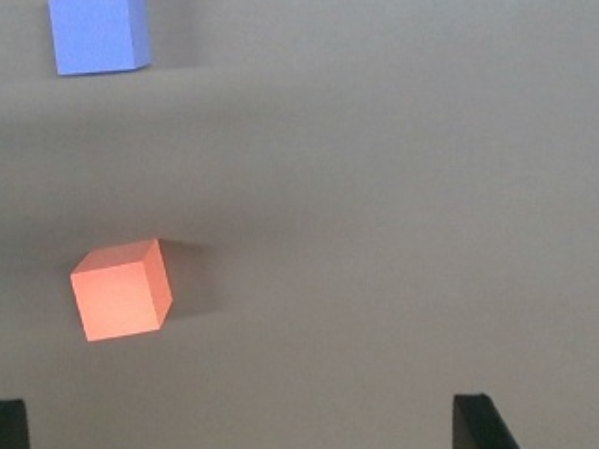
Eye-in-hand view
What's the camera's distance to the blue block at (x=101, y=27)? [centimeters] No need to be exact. 53 cm.
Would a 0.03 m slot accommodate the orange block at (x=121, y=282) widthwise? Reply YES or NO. NO.
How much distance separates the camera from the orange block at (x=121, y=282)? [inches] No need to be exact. 23 in or so.
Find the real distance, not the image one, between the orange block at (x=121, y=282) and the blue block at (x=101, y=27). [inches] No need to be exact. Approximately 8 in.
